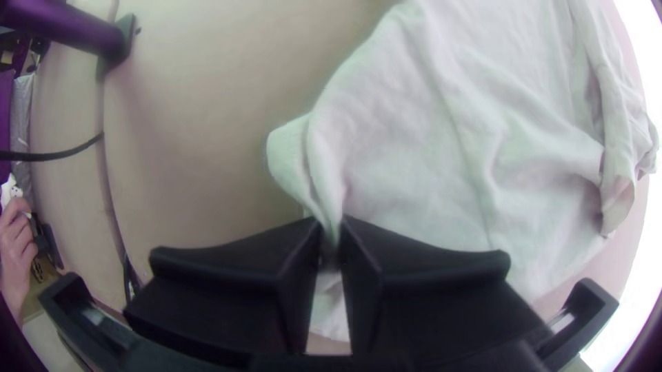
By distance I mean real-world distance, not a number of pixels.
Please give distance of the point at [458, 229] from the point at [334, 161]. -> 0.075m
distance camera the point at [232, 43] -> 0.114m
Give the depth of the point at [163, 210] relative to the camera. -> 0.121m
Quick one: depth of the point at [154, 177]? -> 0.120m
